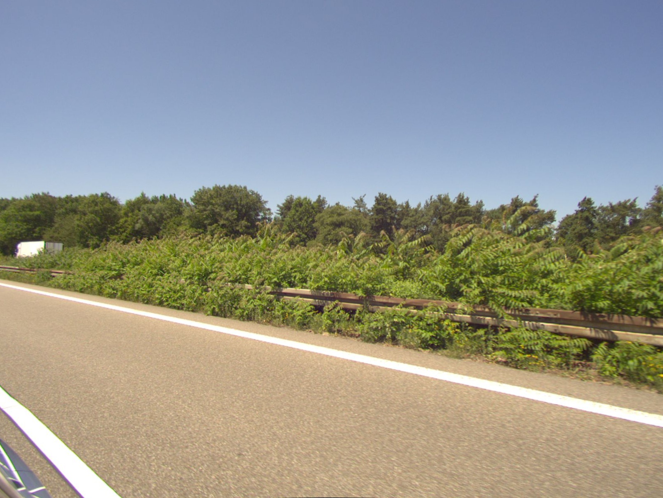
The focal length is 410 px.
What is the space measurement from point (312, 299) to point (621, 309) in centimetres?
517

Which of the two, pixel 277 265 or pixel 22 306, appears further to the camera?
pixel 22 306

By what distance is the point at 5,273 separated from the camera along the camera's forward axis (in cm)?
2558

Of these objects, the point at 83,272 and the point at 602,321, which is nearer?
the point at 602,321

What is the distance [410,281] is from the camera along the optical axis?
7.80 m

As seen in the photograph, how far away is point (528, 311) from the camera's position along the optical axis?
5.69 meters

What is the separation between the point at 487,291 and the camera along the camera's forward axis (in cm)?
658

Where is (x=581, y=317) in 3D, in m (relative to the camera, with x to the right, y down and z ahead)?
(3.18, 0.84, 5.26)

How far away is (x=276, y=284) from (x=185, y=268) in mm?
4463

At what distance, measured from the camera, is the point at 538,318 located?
5.67 meters

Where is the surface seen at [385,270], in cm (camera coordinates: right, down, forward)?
(117, 45, 883)

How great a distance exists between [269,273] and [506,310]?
571 centimetres

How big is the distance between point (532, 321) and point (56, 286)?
19349 mm

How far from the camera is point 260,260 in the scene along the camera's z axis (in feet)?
34.3

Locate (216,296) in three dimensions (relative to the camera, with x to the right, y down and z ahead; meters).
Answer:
(-2.85, 1.14, 10.28)

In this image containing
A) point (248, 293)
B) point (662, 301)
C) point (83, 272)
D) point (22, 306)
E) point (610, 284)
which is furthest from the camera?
point (83, 272)

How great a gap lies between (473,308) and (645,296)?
2177 mm

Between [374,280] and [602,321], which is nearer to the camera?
[602,321]

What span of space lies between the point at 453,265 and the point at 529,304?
1856 millimetres

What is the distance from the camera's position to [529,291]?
5698 millimetres

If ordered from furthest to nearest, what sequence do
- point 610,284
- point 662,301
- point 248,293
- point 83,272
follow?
point 83,272, point 248,293, point 610,284, point 662,301

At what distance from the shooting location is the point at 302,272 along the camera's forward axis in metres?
9.53

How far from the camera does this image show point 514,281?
20.1 ft
